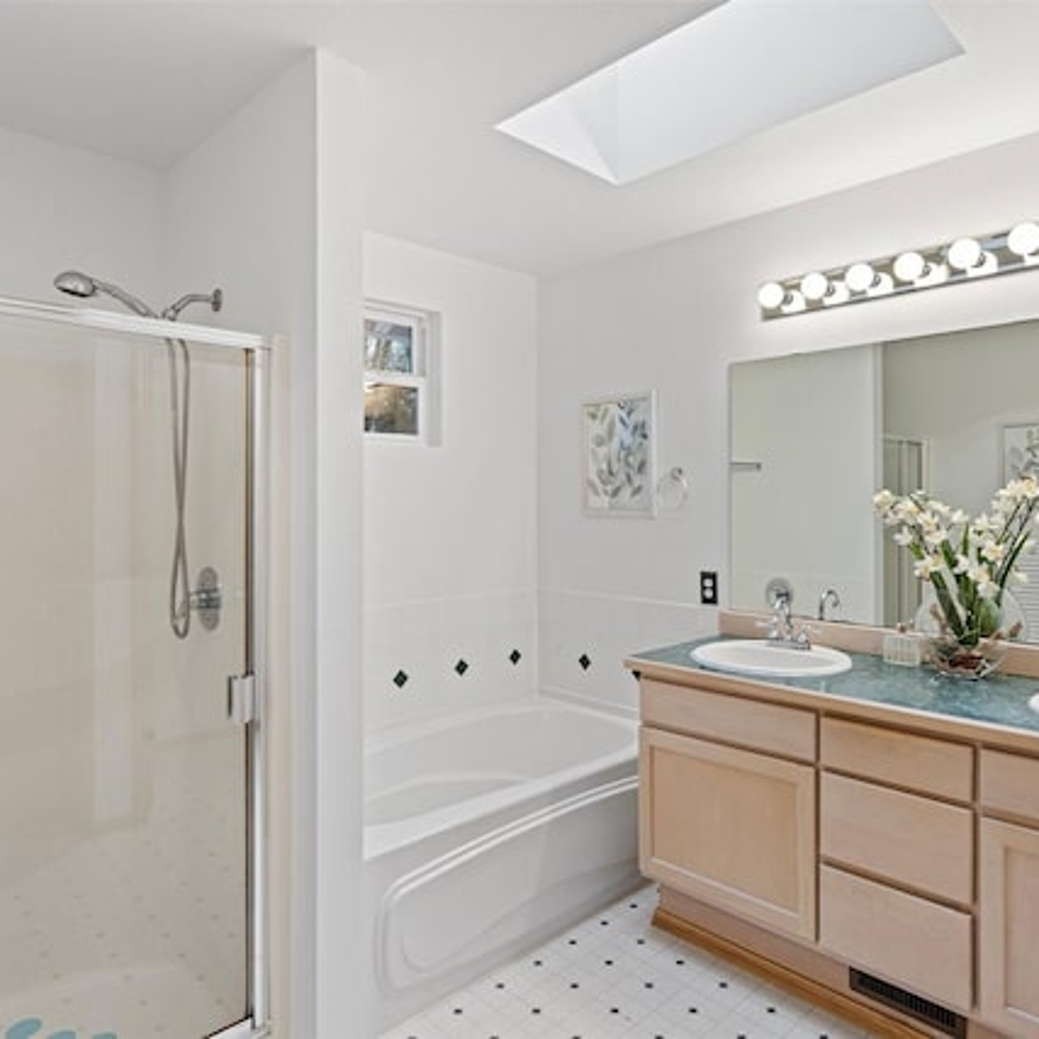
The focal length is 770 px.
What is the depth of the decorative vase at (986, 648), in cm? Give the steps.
Opposite edges: (914, 629), (1025, 629)
Physical size ~ 31.6 cm
Size in pixels = 1025 - 914 = 111 px
Depth = focal length * physical size / size in pixels = 770 * 31.6 / 111 = 219.2 cm
